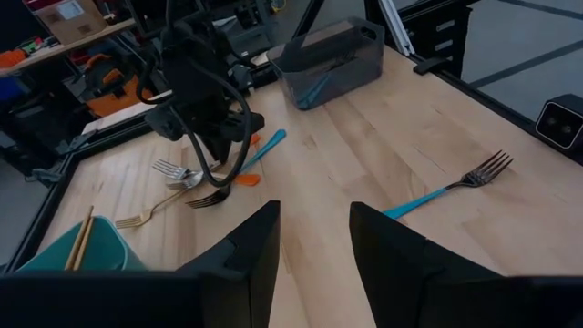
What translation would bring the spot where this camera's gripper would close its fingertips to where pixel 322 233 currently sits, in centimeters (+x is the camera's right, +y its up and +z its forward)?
(2.4, -6.0, 23.8)

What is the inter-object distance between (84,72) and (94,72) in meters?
0.178

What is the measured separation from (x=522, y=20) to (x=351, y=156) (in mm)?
2673

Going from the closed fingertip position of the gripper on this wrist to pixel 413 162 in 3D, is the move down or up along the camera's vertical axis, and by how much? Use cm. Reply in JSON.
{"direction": "up", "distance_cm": 2.5}

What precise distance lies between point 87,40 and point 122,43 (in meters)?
0.719

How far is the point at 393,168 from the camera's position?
1.273 feet

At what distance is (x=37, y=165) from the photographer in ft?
8.429

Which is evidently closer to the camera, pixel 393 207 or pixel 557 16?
pixel 393 207

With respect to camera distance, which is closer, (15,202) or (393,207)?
(393,207)

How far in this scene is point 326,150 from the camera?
1.477 ft

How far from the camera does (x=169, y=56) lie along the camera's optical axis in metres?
0.297

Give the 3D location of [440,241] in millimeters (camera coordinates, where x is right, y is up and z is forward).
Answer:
(151, -77, 301)

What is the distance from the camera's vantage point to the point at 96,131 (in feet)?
2.283

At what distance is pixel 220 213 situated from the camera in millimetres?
416

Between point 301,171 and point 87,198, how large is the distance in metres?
0.406

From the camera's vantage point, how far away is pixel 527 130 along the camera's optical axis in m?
0.367

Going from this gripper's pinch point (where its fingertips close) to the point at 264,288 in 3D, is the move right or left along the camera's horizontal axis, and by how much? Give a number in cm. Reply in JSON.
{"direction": "left", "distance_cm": 1.7}

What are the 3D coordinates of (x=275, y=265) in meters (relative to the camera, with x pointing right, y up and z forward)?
(-0.006, -0.032, 0.094)

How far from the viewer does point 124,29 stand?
7.517ft

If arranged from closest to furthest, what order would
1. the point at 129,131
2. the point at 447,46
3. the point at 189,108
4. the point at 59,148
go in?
1. the point at 189,108
2. the point at 129,131
3. the point at 447,46
4. the point at 59,148

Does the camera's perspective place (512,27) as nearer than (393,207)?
No

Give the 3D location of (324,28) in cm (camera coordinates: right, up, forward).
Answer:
(6.5, 28.3, 60.3)

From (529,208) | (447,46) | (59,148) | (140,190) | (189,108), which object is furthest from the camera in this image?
(59,148)

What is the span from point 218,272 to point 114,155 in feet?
2.229

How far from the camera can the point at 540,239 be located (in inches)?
10.90

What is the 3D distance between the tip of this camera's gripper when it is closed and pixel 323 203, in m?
0.272

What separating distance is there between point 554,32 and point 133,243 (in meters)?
2.748
